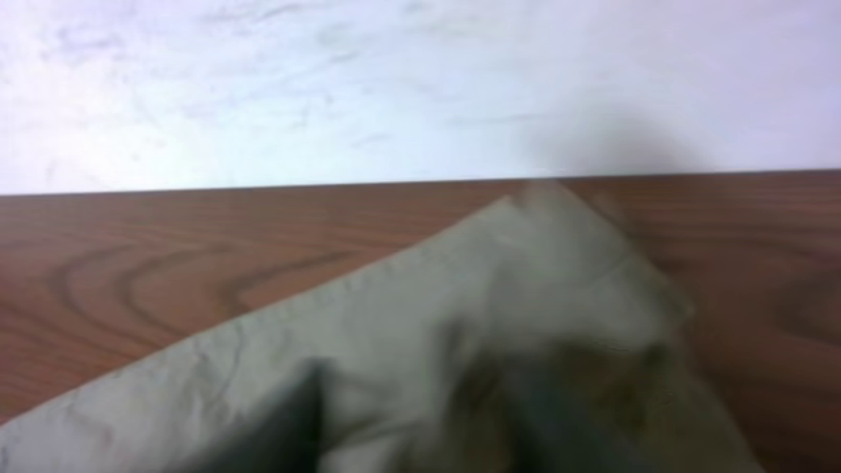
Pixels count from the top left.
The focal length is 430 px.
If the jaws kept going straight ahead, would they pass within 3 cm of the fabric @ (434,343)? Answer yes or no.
no
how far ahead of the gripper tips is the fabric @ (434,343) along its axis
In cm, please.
11.1 cm
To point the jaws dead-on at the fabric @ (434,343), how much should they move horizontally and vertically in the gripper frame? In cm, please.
right: 0.9 cm, down: 7.6 cm
